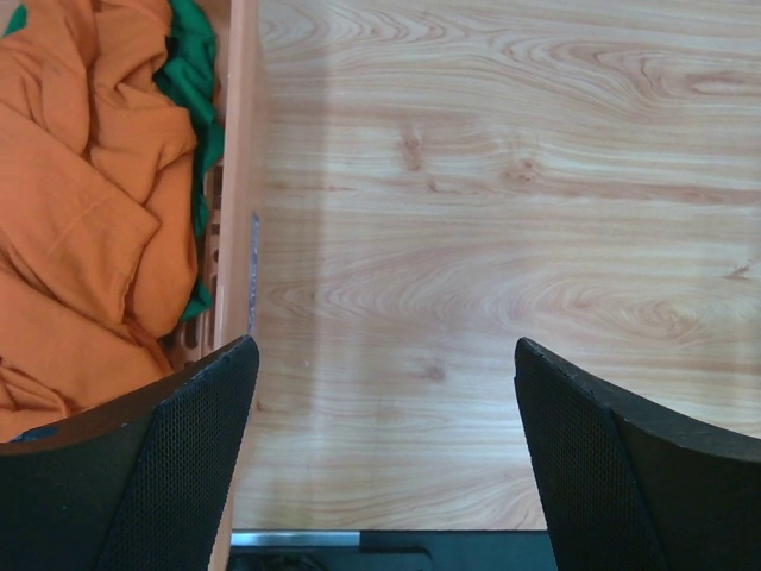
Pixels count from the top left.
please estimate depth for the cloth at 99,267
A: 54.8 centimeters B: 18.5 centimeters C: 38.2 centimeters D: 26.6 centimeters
D
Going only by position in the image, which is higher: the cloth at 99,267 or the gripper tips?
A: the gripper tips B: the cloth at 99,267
B
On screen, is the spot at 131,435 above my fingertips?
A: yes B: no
B
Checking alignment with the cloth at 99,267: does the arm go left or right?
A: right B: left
B
